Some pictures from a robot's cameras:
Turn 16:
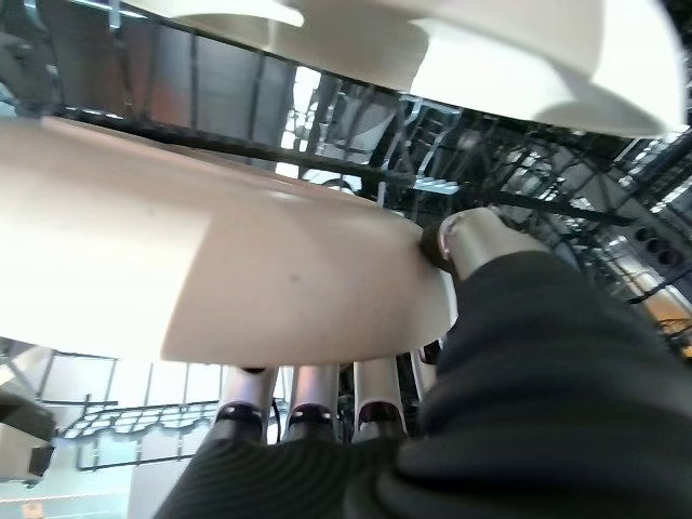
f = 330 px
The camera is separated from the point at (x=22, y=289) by 6.5 cm.
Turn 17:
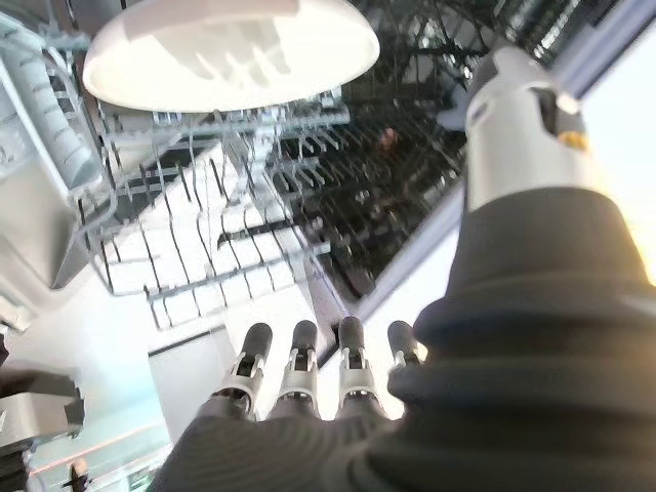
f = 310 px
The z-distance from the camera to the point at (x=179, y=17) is 15.8 cm.
